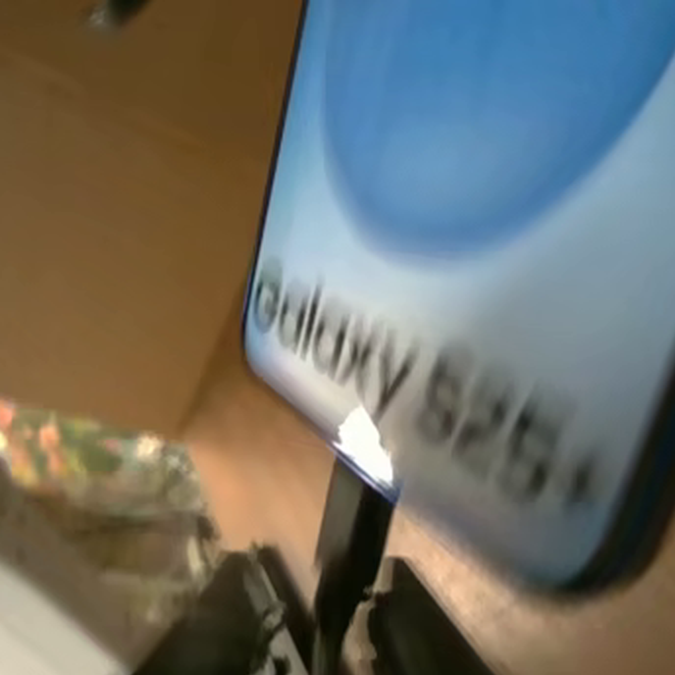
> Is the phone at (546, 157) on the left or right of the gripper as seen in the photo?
Right
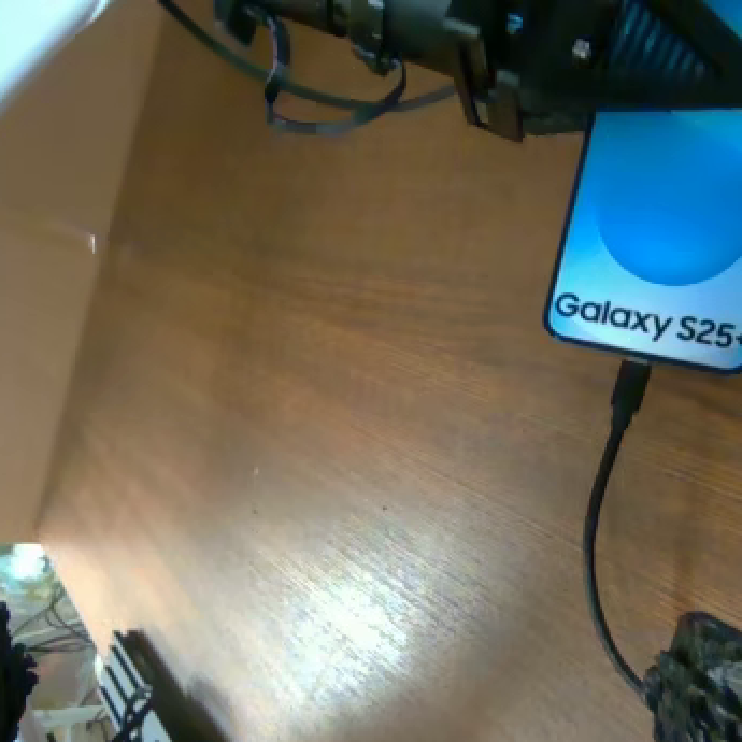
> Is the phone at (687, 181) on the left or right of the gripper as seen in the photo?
Right
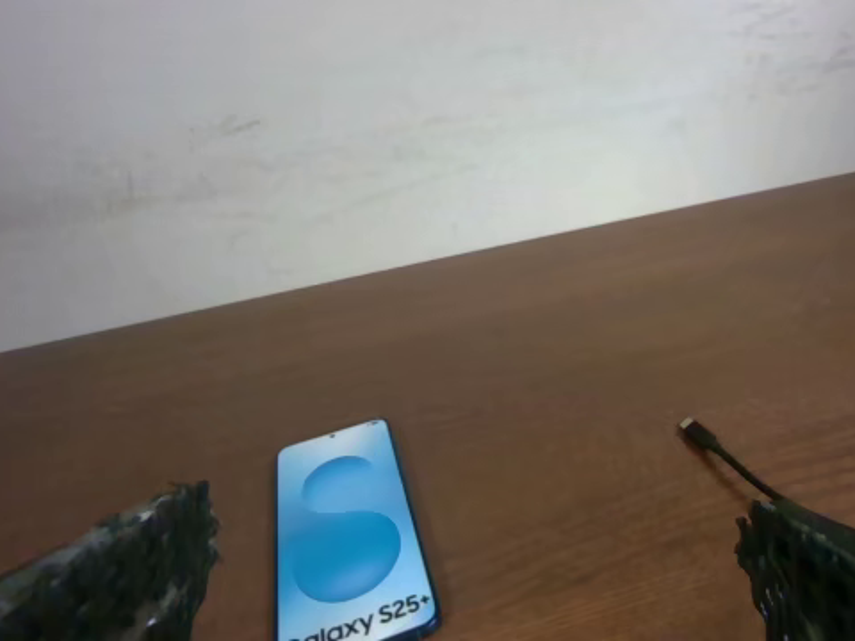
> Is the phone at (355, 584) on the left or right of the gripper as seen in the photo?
Left
